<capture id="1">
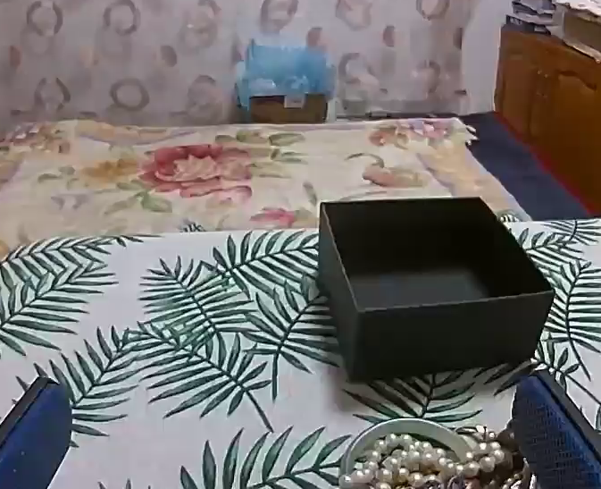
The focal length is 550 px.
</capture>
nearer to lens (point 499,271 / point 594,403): point 594,403
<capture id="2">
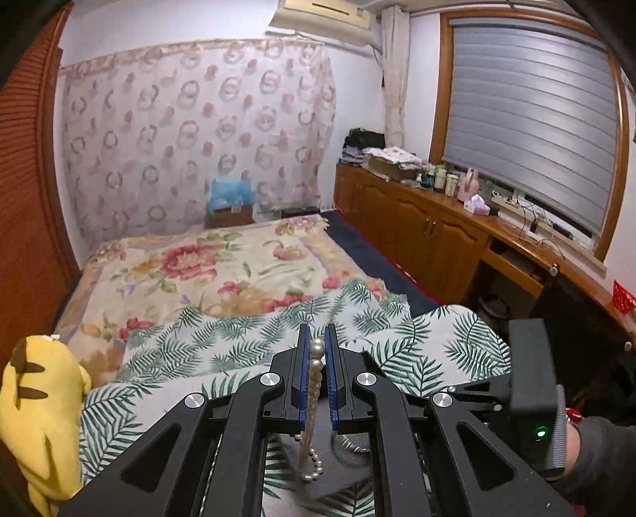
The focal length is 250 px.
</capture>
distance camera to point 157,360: 0.516m
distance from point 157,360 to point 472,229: 1.485m
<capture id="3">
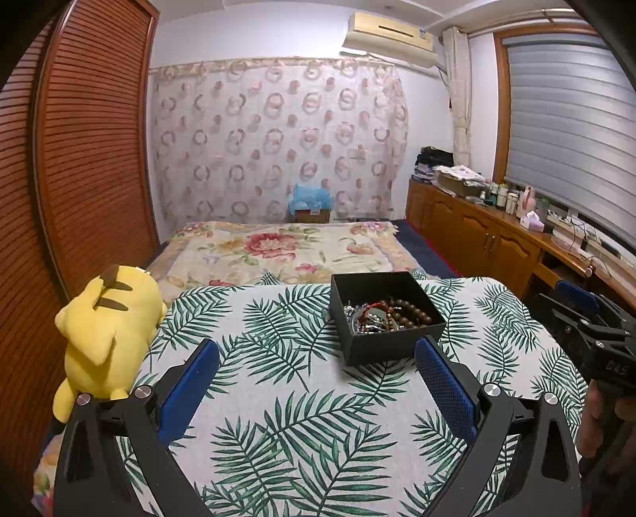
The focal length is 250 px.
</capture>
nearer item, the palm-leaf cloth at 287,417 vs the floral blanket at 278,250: the palm-leaf cloth
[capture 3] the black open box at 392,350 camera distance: 0.278m
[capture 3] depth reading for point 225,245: 1.203m
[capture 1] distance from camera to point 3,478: 0.076m
